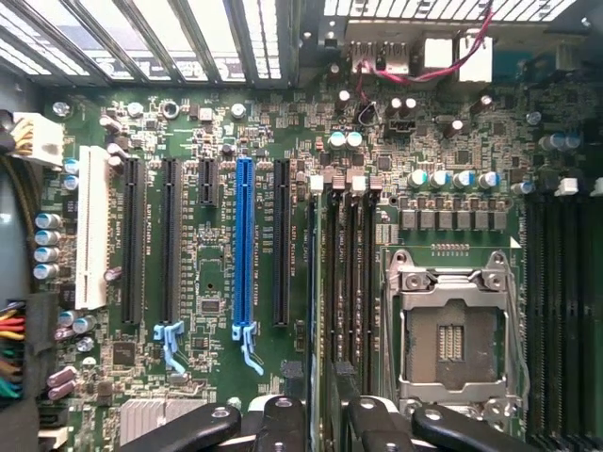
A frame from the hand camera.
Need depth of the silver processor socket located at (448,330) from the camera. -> The range from the camera to the silver processor socket located at (448,330) is 20.8 centimetres.
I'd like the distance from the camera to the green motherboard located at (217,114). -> The green motherboard located at (217,114) is at a depth of 21.1 centimetres.
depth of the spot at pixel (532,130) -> From the viewpoint of this photo, the spot at pixel (532,130) is 21.5 centimetres away.
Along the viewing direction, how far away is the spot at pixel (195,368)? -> The camera sees the spot at pixel (195,368) at a depth of 20.6 centimetres.
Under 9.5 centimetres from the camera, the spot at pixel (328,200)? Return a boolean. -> False
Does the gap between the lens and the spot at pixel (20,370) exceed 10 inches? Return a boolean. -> False
